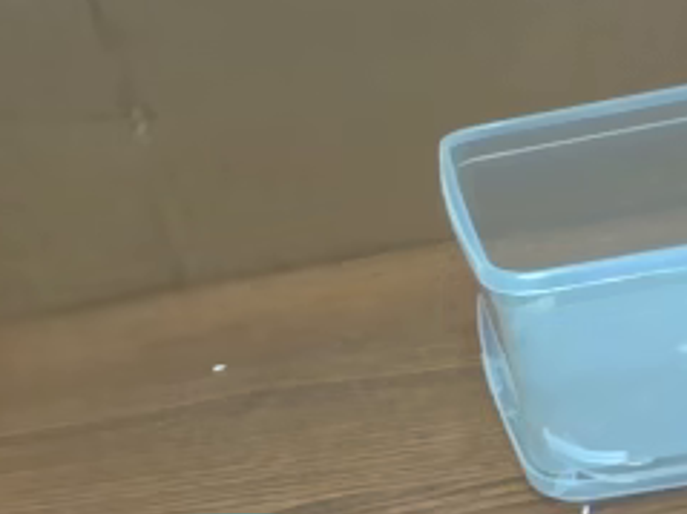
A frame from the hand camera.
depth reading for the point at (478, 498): 15.3 in.
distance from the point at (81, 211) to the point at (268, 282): 5.3 in.
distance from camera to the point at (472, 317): 20.9 in.
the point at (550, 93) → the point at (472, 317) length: 6.2 in.
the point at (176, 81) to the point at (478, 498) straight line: 13.1 in.
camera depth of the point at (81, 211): 24.8 in.
